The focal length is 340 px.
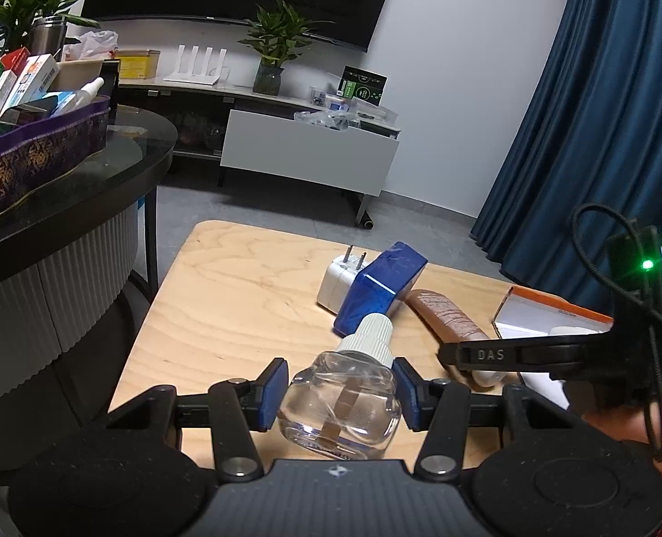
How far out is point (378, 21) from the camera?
4.136 ft

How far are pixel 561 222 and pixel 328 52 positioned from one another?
1.345 meters

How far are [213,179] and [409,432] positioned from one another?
1489 millimetres

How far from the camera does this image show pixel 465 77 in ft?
4.665

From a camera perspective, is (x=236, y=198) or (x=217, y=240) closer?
(x=217, y=240)

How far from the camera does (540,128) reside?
1372 mm

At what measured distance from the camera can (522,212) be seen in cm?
149.3

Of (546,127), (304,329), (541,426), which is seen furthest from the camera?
(546,127)

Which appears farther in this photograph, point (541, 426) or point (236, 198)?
point (236, 198)

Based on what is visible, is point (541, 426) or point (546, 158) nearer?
point (541, 426)

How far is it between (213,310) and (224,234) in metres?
0.123

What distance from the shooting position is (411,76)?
1431 millimetres

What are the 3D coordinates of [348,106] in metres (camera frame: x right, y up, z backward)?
(0.070, 0.676, -1.287)

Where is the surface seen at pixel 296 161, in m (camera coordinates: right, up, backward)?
(-0.124, 0.384, -1.159)

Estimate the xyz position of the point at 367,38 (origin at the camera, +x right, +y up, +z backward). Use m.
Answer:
(0.156, 1.056, -1.269)

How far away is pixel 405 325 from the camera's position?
301mm

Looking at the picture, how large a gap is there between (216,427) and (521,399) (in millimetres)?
83

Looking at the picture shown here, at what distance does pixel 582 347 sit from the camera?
134 millimetres

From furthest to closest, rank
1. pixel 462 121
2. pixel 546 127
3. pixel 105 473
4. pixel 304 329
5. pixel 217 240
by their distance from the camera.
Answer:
1. pixel 462 121
2. pixel 546 127
3. pixel 217 240
4. pixel 304 329
5. pixel 105 473

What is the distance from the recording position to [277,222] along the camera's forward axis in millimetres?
1289

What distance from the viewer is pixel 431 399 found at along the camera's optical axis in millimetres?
99

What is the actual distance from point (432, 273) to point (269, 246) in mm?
199

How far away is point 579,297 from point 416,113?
3.814 ft
